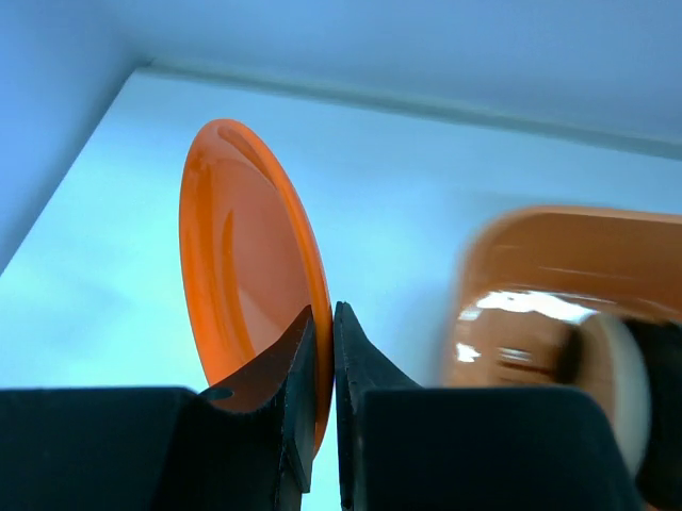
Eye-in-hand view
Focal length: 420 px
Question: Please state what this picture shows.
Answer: The picture shows a dark two-fingered gripper holding an orange plate by its rim above a pale blue surface, with a brown container to the right.

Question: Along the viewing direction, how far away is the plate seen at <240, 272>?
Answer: Roughly 219mm.

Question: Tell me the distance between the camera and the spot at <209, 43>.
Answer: Its depth is about 669mm.

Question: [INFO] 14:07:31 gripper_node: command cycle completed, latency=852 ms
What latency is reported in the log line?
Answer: 852 ms

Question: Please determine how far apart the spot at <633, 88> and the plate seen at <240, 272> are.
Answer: roughly 507mm

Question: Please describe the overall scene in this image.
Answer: A dark gripper at the bottom of the view is pinching the rim of an orange plate, which is held nearly edge-on to the camera. Behind it is a pale blue surface bordered by bluish walls. At the right is a blurred, glossy brown container with a light-coloured, round-edged object and a dark object in it.

